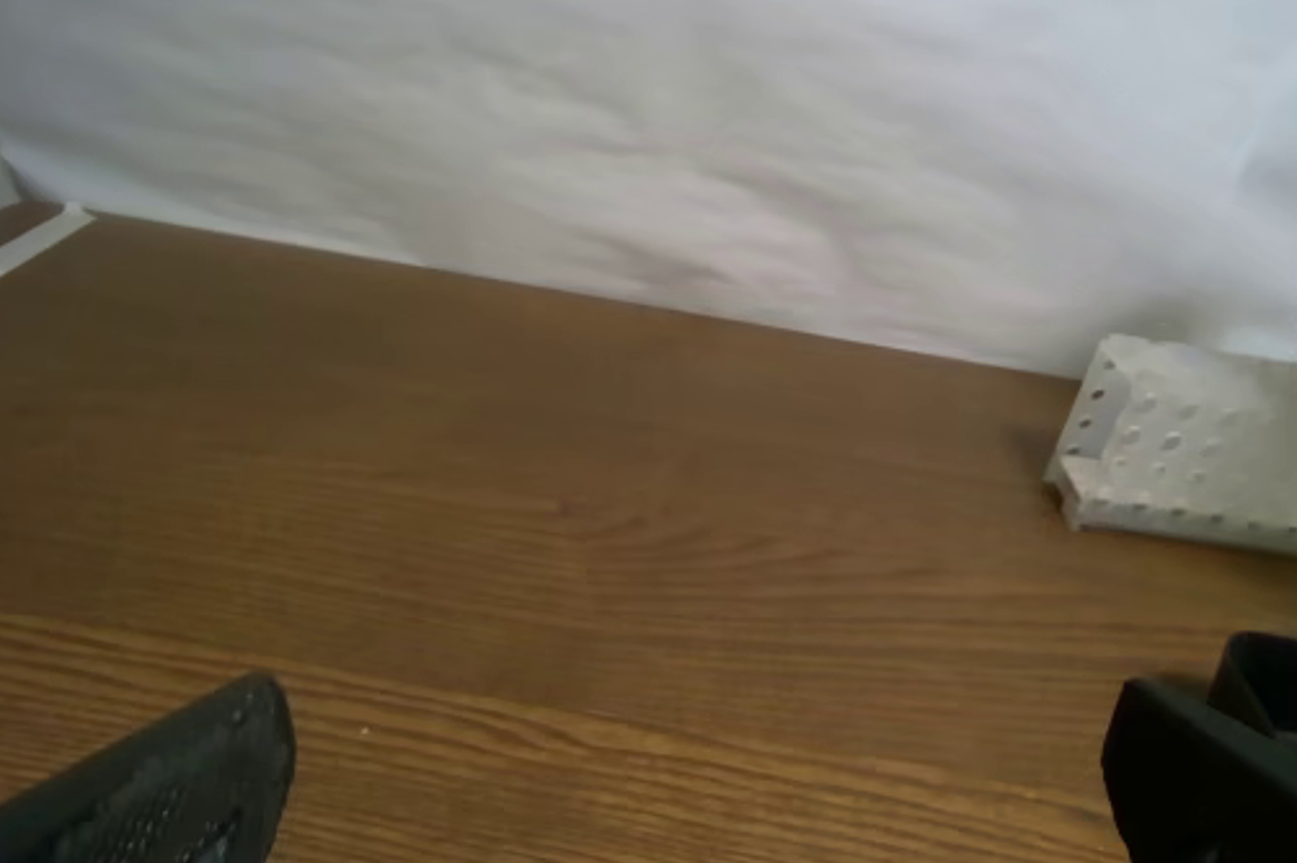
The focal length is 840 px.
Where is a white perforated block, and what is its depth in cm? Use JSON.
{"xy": [1231, 448], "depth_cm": 44.2}
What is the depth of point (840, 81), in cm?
54.8
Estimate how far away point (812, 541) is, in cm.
41.8
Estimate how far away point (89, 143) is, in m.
0.629
